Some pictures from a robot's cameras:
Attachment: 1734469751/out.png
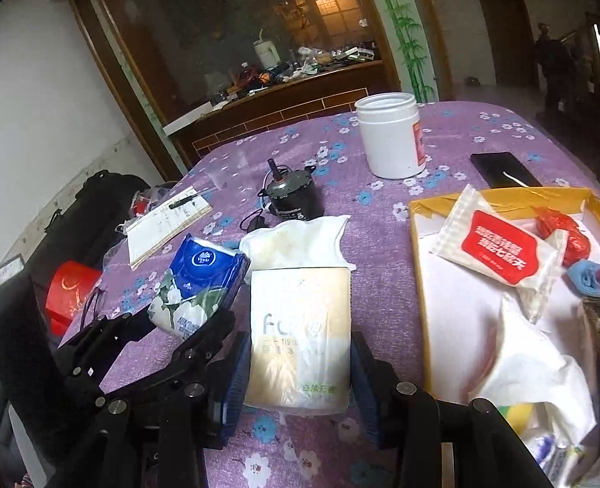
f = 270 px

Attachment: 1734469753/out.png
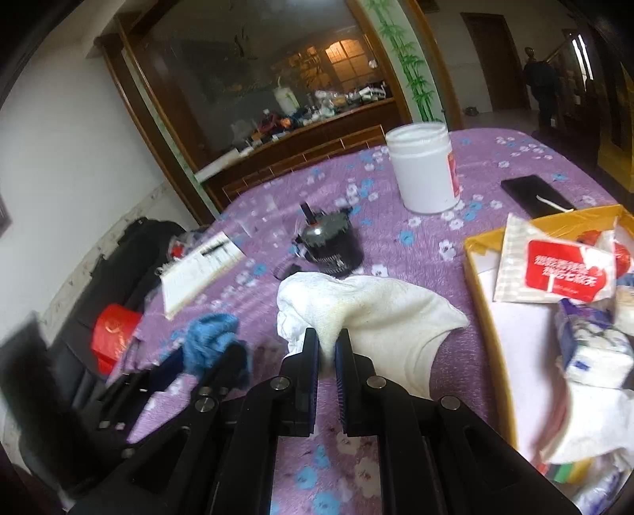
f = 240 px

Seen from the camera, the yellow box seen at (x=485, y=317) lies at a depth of 13 centimeters.
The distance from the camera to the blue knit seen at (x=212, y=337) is 14 centimeters.
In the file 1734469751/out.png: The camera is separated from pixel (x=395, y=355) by 18 centimeters.
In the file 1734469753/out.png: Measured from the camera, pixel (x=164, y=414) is 22 centimeters away.
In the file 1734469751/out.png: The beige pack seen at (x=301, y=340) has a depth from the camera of 11 centimeters.
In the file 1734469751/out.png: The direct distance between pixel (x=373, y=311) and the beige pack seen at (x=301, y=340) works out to 12 centimeters.
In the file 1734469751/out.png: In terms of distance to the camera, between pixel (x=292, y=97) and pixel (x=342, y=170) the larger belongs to pixel (x=292, y=97).
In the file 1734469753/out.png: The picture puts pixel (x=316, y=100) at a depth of 102 centimeters.
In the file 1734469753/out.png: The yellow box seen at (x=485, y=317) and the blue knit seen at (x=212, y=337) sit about 18 centimeters from each other.
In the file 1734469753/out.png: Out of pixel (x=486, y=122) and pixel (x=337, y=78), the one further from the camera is pixel (x=486, y=122).
